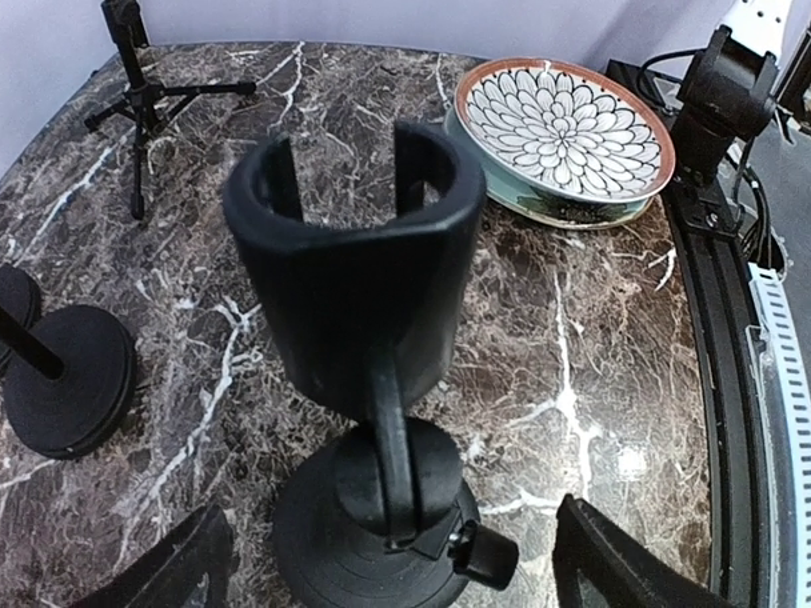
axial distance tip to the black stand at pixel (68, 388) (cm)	13.6
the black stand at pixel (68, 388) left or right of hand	left
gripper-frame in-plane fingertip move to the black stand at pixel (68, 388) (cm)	21.0 to the left and 7.3 down
